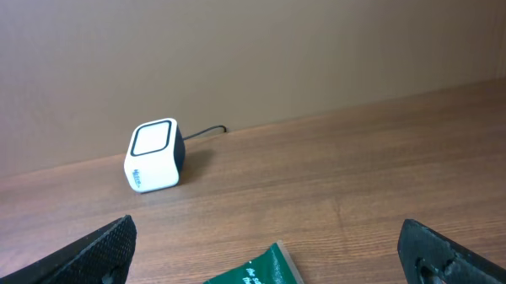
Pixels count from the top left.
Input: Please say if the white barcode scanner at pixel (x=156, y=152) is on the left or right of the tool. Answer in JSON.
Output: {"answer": "left"}
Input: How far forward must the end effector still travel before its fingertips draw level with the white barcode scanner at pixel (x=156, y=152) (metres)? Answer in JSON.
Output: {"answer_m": 0.338}
